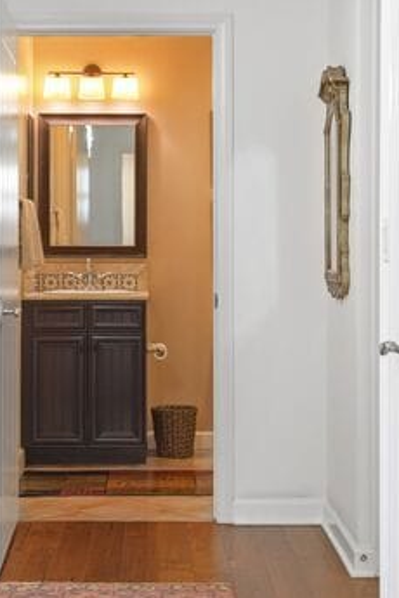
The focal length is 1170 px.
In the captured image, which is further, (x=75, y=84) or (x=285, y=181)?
(x=75, y=84)

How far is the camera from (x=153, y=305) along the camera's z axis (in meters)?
6.98

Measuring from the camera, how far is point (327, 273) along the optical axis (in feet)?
16.4

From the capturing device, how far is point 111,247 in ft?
22.6

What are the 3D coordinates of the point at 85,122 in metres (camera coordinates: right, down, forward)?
(-0.67, -1.04, 6.86)

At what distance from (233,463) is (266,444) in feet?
0.55

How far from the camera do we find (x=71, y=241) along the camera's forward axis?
689 centimetres

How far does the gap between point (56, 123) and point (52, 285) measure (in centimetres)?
95

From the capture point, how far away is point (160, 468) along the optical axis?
6.38m

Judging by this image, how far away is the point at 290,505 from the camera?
17.1ft

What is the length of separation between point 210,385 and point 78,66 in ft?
6.75

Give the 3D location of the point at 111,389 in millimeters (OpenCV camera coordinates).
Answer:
(-475, 487, 6372)

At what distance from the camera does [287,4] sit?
5155 millimetres

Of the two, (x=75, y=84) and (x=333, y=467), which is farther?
(x=75, y=84)

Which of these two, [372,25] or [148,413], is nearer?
[372,25]

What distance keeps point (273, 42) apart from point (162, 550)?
2.23 m

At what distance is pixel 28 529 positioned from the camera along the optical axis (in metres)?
5.04

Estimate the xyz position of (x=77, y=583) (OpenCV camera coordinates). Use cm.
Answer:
(-44, 102, 423)

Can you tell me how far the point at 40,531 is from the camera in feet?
16.4

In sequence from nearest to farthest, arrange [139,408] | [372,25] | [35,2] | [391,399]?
[391,399] < [372,25] < [35,2] < [139,408]

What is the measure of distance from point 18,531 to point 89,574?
0.74 metres

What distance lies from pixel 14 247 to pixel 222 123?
3.61 feet

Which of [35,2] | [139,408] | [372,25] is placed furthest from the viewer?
[139,408]
